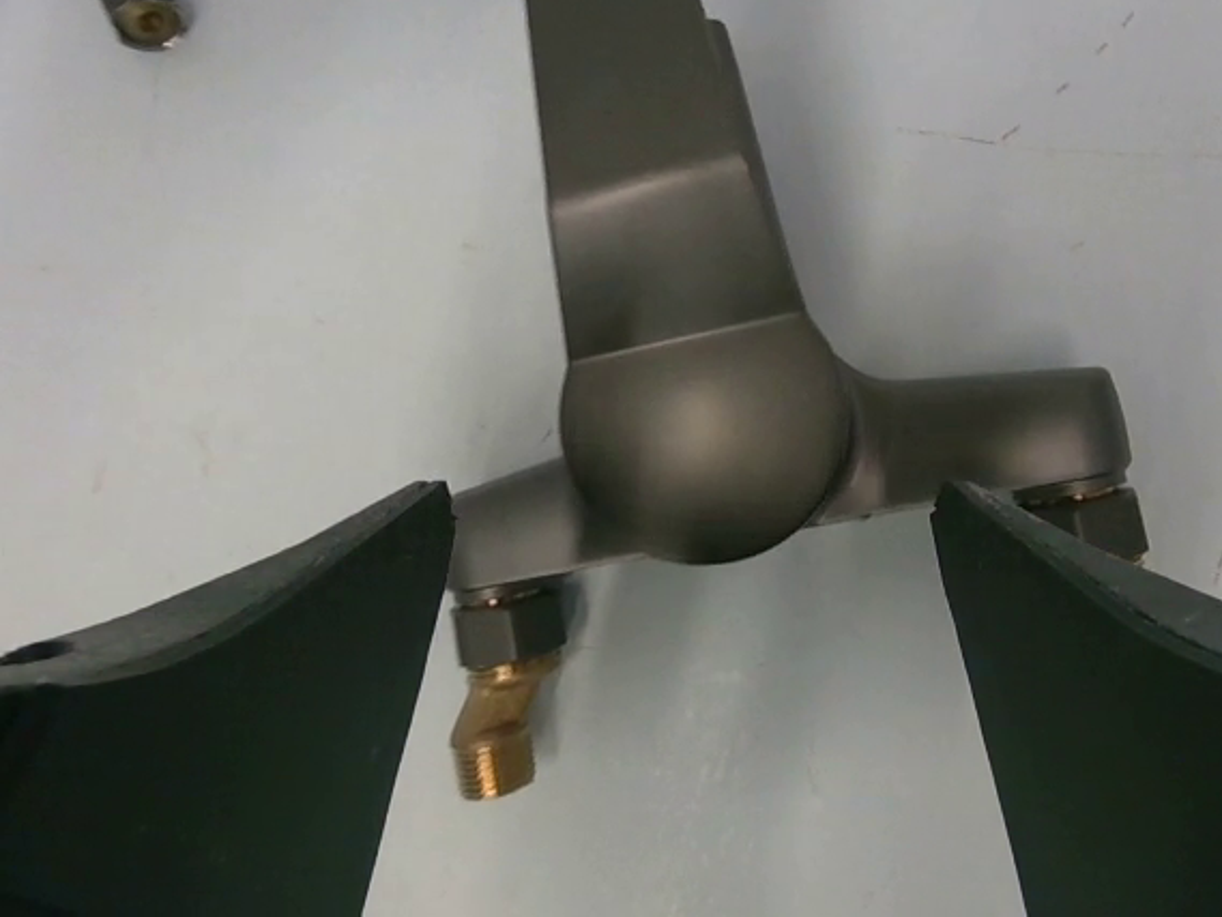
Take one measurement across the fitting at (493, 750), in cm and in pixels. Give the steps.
Actual size ≈ 3.5 cm
Edge pixels: (482, 800), (513, 662)
Size in pixels = √((513 - 482)² + (800 - 662)²) = 141 px
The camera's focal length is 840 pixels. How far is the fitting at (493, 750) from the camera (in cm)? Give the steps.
Distance from the camera = focal length × actual size / size in pixels = 840 × 3.5 / 141 = 20.9 cm
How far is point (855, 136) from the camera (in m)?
0.243
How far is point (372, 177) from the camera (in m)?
0.273
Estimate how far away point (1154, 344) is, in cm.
21.6
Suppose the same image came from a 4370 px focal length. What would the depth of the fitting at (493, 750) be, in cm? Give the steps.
Distance from the camera = focal length × actual size / size in pixels = 4370 × 3.5 / 141 = 108.5 cm
